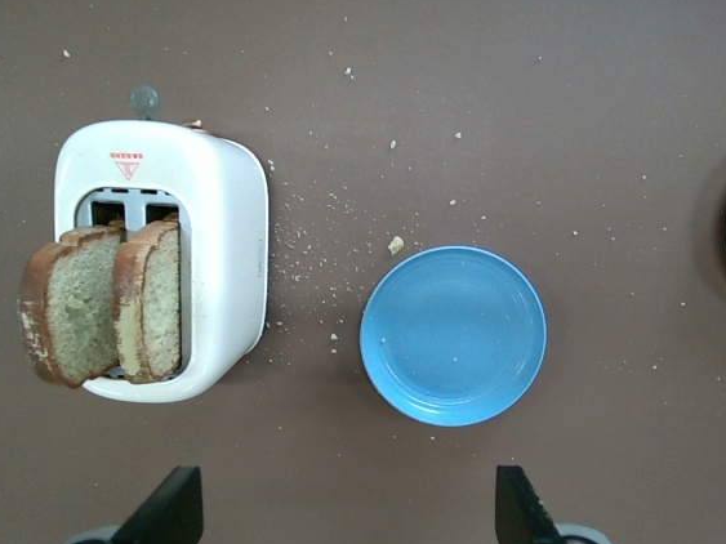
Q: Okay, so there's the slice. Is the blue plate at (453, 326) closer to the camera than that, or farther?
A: Farther.
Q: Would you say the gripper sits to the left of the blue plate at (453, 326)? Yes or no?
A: Yes.
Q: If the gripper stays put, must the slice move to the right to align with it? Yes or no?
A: Yes.
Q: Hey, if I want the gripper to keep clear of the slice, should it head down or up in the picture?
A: Down.
